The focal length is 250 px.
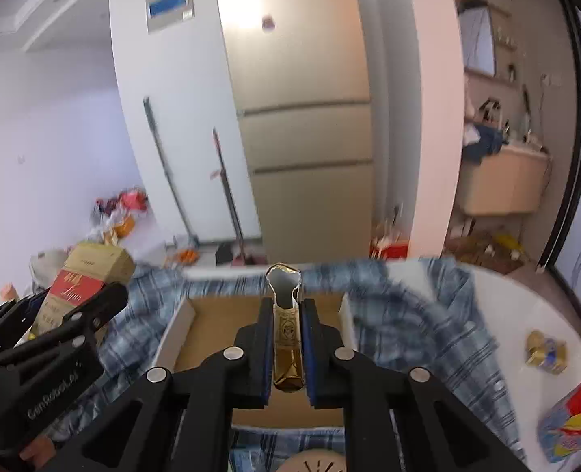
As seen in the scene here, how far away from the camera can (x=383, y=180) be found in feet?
5.042

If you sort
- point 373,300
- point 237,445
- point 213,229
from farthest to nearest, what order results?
point 213,229, point 373,300, point 237,445

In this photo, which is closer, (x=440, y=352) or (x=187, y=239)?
(x=440, y=352)

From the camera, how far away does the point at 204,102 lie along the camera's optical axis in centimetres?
128.9

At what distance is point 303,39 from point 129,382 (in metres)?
1.065

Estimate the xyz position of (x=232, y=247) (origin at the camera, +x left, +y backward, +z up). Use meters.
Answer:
(0.434, -1.823, -0.085)

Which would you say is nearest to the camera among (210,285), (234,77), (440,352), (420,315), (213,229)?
(440,352)

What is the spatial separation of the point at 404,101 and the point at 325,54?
0.534 metres

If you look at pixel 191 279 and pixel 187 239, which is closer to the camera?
pixel 191 279

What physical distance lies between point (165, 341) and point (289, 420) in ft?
0.619

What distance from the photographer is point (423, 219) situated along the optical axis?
1.185 meters

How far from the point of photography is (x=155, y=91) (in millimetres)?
1224

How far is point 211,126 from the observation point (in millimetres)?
1374

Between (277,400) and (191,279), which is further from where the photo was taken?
(191,279)

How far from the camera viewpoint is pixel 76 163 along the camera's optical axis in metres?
1.974

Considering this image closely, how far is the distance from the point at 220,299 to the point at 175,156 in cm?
145.0

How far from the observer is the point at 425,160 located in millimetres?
1007

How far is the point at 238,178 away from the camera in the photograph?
5.115 ft

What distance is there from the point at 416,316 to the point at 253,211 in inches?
58.78

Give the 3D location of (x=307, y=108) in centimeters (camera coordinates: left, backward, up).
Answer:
(-6.5, -85.7, 48.1)

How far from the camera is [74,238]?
202.9 cm

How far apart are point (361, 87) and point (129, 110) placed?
4.841ft

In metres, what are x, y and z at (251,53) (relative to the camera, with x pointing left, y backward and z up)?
(0.137, -0.739, 0.678)
